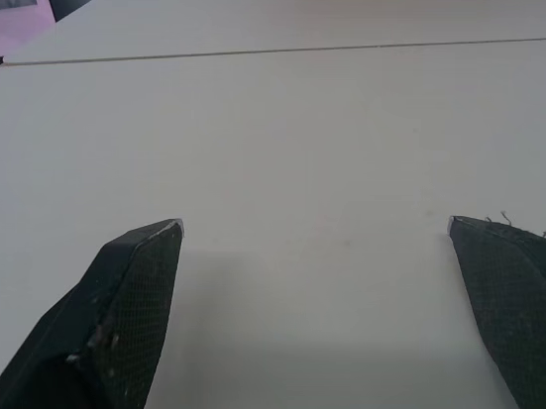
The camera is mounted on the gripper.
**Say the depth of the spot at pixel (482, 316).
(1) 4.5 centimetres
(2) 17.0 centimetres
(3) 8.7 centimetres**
3

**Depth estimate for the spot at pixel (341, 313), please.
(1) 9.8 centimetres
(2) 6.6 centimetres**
1

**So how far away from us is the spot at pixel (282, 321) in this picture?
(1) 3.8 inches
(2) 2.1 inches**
1

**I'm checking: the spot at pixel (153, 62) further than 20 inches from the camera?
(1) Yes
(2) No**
2

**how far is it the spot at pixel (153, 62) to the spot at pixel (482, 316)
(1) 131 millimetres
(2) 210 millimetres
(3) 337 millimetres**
2

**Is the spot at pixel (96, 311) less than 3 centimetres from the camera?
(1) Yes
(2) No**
2

